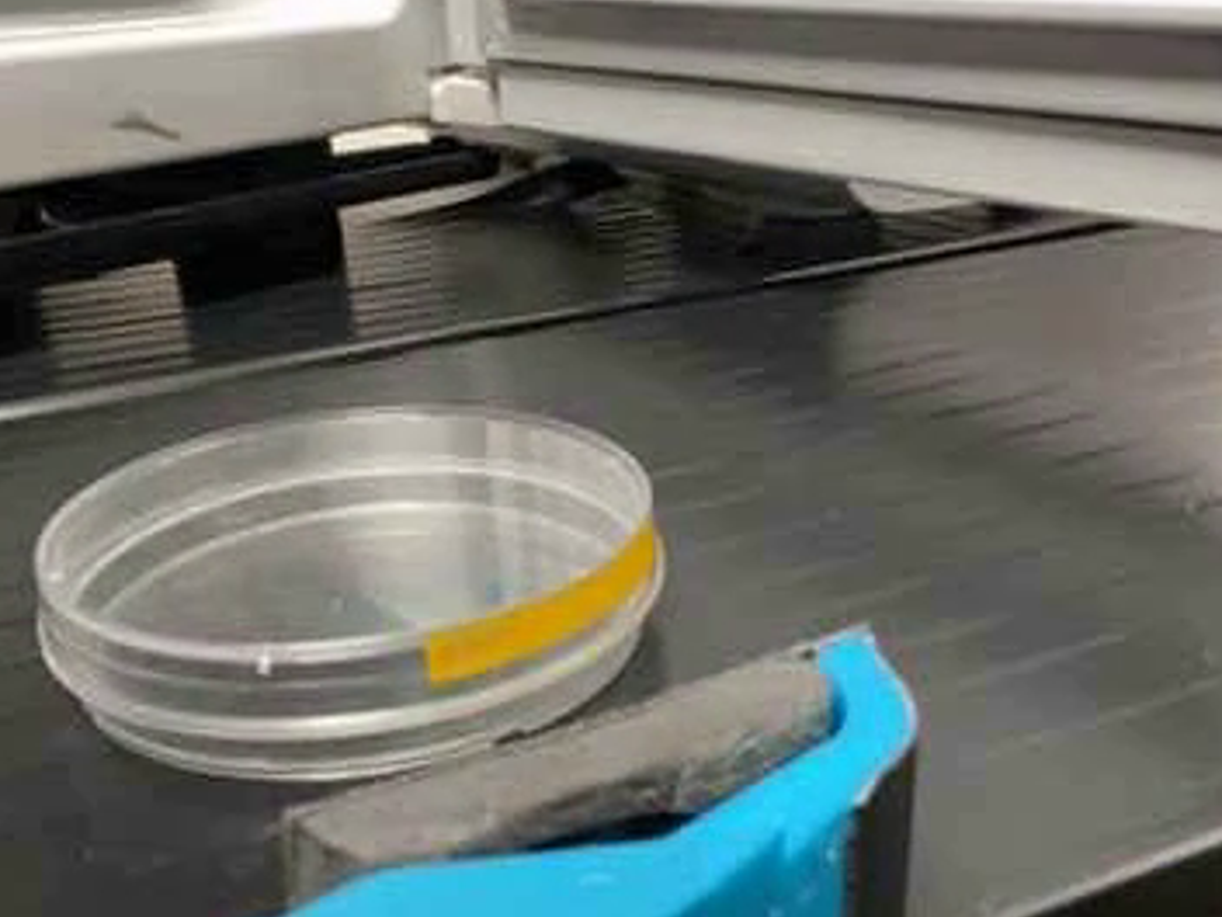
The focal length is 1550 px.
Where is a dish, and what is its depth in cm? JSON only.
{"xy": [348, 585], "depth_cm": 25.0}
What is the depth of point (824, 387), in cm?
35.1
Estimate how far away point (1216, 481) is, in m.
0.289
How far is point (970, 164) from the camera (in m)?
0.350
